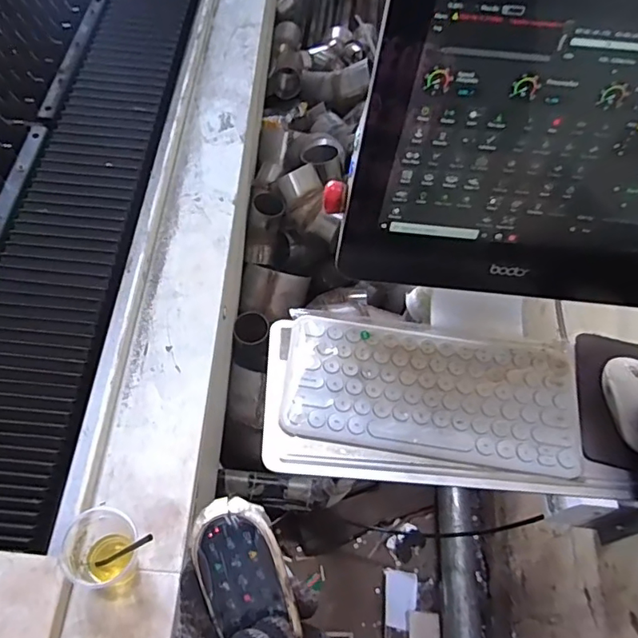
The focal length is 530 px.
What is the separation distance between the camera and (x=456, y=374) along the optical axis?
1.793 ft

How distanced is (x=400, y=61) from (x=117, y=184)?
2.839 feet

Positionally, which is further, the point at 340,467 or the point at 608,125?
the point at 340,467

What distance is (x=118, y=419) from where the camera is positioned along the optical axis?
82.6 cm

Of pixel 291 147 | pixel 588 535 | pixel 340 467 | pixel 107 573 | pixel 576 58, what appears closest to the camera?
pixel 576 58

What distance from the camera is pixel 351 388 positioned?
0.526m

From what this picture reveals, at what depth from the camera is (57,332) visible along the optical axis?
88.8cm

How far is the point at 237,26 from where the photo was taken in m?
1.581

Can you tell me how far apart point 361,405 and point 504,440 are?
0.138 meters

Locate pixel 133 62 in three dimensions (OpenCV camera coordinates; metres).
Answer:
(-0.489, -0.664, 1.397)

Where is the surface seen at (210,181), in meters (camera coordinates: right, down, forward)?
(-0.242, -0.298, 1.177)

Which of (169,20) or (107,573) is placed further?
(169,20)

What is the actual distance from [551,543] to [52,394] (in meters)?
1.158

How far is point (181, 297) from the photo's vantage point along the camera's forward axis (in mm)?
986

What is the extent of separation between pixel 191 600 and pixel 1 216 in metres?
0.955

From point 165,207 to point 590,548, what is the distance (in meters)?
1.143

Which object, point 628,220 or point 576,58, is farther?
point 628,220

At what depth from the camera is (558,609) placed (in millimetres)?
1217

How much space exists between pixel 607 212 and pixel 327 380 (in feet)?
0.921

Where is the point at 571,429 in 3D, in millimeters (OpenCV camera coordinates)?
(240, 109, 535)

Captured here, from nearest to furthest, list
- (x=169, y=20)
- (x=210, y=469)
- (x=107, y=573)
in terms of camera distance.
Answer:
(x=107, y=573) < (x=210, y=469) < (x=169, y=20)

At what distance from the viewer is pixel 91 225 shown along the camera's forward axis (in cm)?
103.4

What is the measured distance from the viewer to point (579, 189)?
47.7 centimetres
